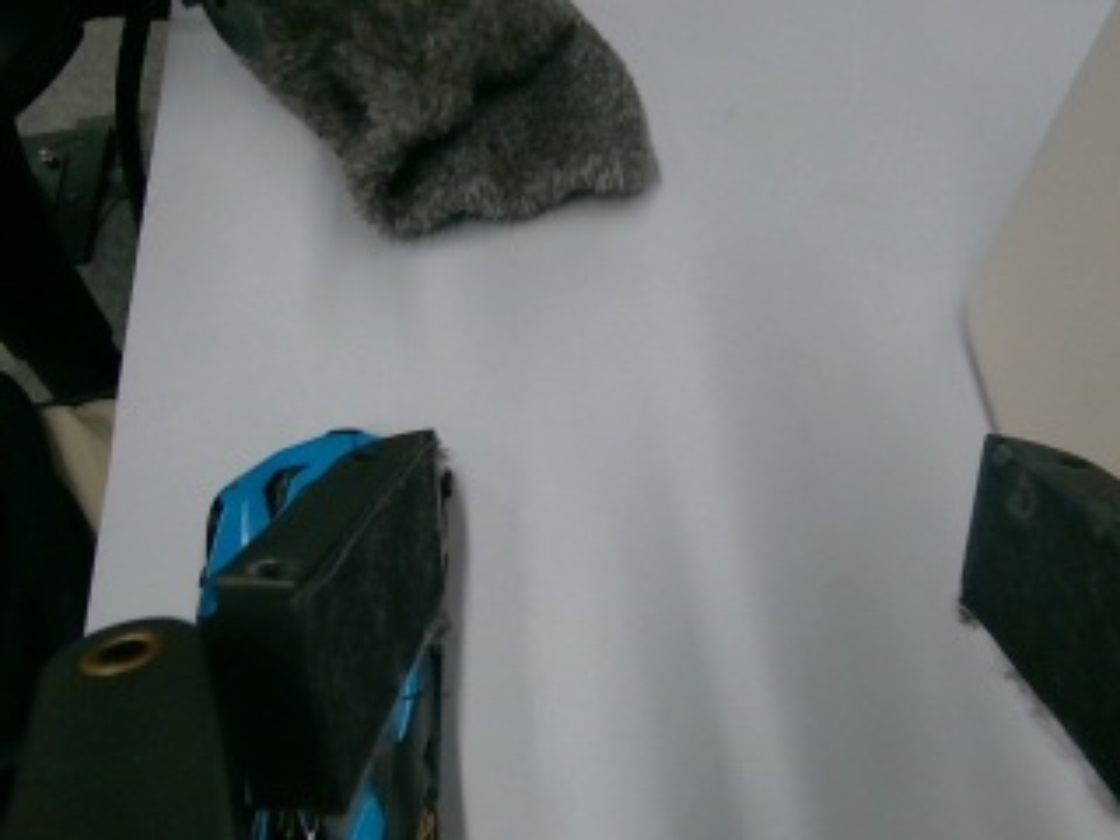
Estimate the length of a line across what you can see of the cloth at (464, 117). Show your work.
True span ≈ 14.6 cm
Opposite edges: (302, 117), (642, 117)
Span in pixels = 642 - 302 = 340 px
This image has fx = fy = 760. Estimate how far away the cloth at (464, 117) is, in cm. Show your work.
Distance from the camera = focal length · true span / span in pixels = 760 · 14.6 / 340 = 32.6 cm
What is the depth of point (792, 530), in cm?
23.9
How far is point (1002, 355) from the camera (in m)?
0.244
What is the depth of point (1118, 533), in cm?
7.3
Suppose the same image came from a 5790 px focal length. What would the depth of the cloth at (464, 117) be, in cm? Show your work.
Distance from the camera = focal length · true span / span in pixels = 5790 · 14.6 / 340 = 248.6 cm
